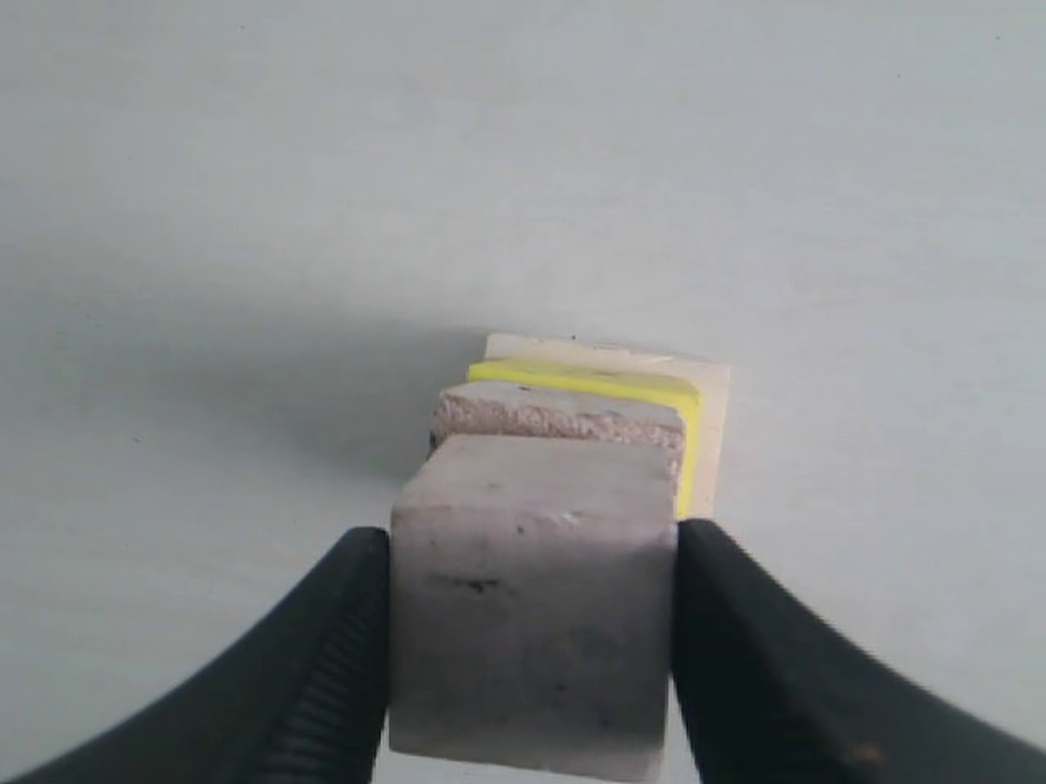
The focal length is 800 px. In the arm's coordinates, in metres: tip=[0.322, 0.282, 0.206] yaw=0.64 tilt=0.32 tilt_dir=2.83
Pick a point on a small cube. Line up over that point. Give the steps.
Small cube: at (535, 543)
Going straight down, the gripper lands at: (530, 587)
Gap right in the image ≈ 0.002 m
Gap up in the image ≈ 0.011 m
Image right, in the arm's axes = (cos(yaw), sin(yaw)) = (cos(0.64), sin(0.64)) = (0.802, 0.597)
Image up, in the arm's axes = (-sin(yaw), cos(yaw)) = (-0.597, 0.802)
Move = gap right · image right + gap up · image up = 0.002 · (0.802, 0.597) + 0.011 · (-0.597, 0.802) = (-0.005, 0.010) m
Goal = tip + move = (0.322, 0.282) + (-0.005, 0.010) = (0.317, 0.292) m
Length of the move = √((-0.005)² + 0.010²) = 0.011 m
Lined up to begin with (within 0.02 m)? 0.011 < 0.02, so yes
